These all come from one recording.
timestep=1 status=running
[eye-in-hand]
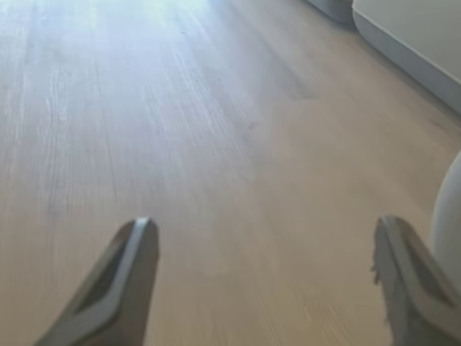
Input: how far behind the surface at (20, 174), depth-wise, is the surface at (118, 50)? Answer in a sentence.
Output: The depth of the surface at (118, 50) exceeds that of the surface at (20, 174) by 0.55 meters.
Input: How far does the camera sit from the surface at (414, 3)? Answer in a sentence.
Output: The distance from the camera to the surface at (414, 3) is 1.43 meters.
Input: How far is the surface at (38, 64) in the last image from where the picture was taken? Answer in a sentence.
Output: The distance between the camera and the surface at (38, 64) in the last image comes out to 1.51 meters.
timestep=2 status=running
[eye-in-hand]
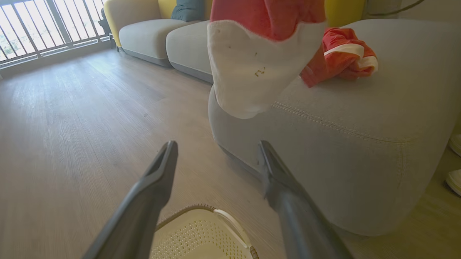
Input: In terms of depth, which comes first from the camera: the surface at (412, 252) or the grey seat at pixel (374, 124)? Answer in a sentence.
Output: Of the surface at (412, 252) and the grey seat at pixel (374, 124), the lower depth value goes to the grey seat at pixel (374, 124).
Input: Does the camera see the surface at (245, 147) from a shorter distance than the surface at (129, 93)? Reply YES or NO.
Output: YES.
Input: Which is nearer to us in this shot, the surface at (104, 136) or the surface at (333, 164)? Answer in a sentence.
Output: For the surface at (104, 136) versus the surface at (333, 164), closer to the camera is the surface at (333, 164).
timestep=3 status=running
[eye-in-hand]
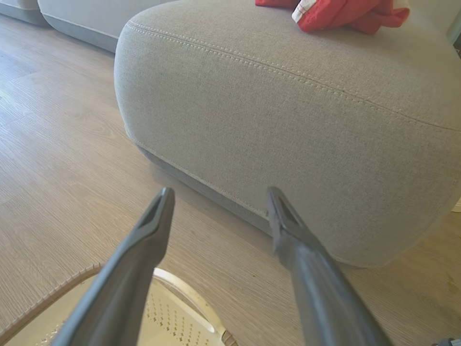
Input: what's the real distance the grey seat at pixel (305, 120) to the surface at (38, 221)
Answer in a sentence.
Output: The surface at (38, 221) lies at a distance from the grey seat at pixel (305, 120) of about 0.54 meters.
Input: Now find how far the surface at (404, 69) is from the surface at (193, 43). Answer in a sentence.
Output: The distance of the surface at (193, 43) from the surface at (404, 69) is about 0.26 meters.
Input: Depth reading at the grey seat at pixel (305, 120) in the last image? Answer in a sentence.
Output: The camera sees the grey seat at pixel (305, 120) in the last image at a depth of 0.27 meters.
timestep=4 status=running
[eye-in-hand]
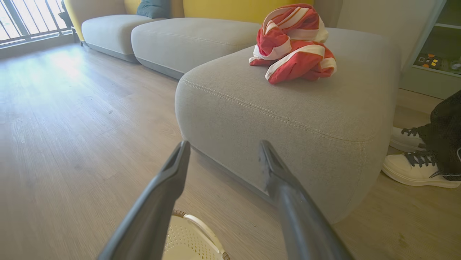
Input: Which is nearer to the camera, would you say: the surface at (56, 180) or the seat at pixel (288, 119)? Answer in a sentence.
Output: When the surface at (56, 180) and the seat at pixel (288, 119) are compared by distance to the camera, the closer is the seat at pixel (288, 119).
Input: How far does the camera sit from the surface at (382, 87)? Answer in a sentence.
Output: The distance from the camera to the surface at (382, 87) is 0.42 meters.
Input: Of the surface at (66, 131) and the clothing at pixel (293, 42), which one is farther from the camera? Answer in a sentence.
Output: Between the clothing at pixel (293, 42) and the surface at (66, 131), the object deeper in the scene is the surface at (66, 131).
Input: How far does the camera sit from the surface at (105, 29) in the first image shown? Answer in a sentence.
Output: The distance from the camera to the surface at (105, 29) in the first image shown is 1.78 meters.
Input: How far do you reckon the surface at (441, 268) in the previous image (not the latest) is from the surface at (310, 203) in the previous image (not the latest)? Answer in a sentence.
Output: The surface at (441, 268) in the previous image (not the latest) and the surface at (310, 203) in the previous image (not the latest) sit about 0.43 meters from each other.
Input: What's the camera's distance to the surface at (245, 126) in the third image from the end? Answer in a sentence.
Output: In camera coordinates, the surface at (245, 126) in the third image from the end has a depth of 0.57 meters.
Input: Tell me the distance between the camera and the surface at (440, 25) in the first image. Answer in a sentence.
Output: The photo places the surface at (440, 25) in the first image at a depth of 1.33 meters.
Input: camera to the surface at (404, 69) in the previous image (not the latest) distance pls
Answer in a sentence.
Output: The surface at (404, 69) in the previous image (not the latest) sits 0.26 meters from the camera.
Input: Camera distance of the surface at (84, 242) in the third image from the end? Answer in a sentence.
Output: The distance between the lens and the surface at (84, 242) in the third image from the end is 0.59 meters.
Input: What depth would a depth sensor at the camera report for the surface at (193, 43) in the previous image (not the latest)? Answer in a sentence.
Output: Relative to the camera, the surface at (193, 43) in the previous image (not the latest) sits at a depth of 0.32 meters.
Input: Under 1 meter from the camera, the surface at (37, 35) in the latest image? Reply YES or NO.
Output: NO.
